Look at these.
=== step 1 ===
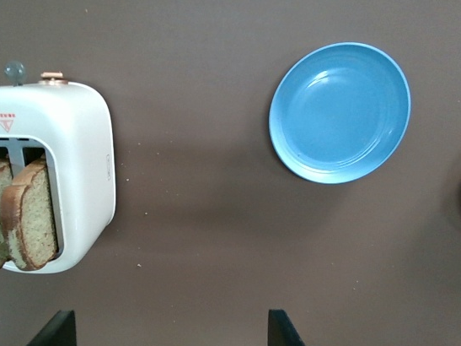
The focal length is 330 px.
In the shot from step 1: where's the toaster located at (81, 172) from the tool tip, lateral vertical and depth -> Left: 12.1 cm; up: 6.6 cm; forward: 22.0 cm
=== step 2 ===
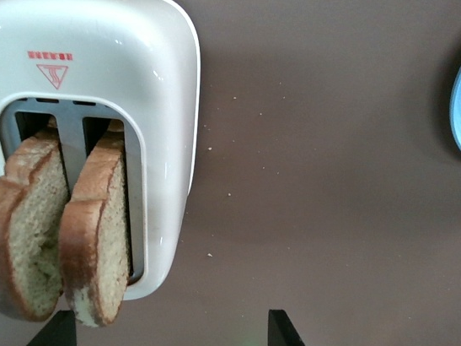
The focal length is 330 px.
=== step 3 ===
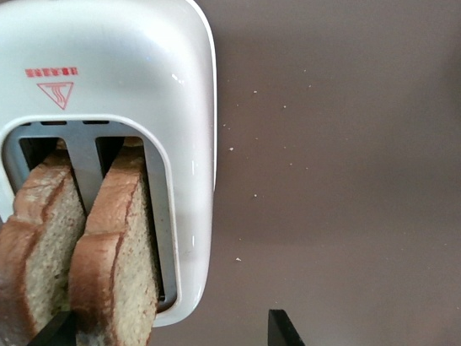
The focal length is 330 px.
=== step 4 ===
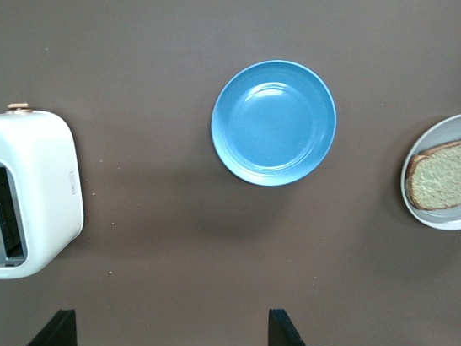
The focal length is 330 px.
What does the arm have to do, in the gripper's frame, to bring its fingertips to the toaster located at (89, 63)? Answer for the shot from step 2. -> Left: 4.5 cm; up: 12.9 cm; forward: 1.9 cm
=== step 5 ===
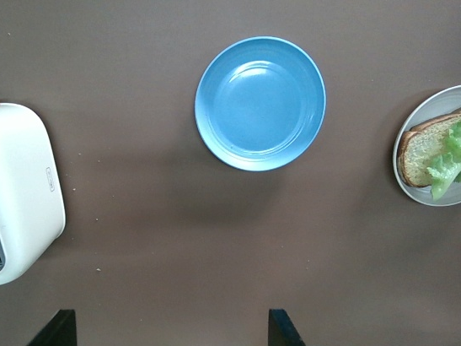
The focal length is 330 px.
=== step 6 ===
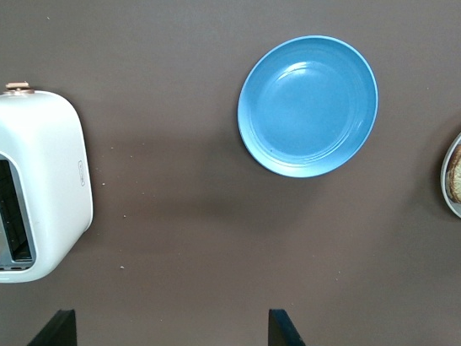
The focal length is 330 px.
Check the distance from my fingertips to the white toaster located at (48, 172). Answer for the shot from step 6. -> 28.2 cm
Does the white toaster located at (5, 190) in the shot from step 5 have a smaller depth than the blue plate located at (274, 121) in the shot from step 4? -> Yes
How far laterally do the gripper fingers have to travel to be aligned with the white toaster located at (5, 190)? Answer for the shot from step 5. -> Left: 21.7 cm
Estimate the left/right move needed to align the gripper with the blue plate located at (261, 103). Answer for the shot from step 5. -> Right: 11.5 cm
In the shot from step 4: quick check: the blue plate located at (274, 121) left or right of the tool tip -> Right
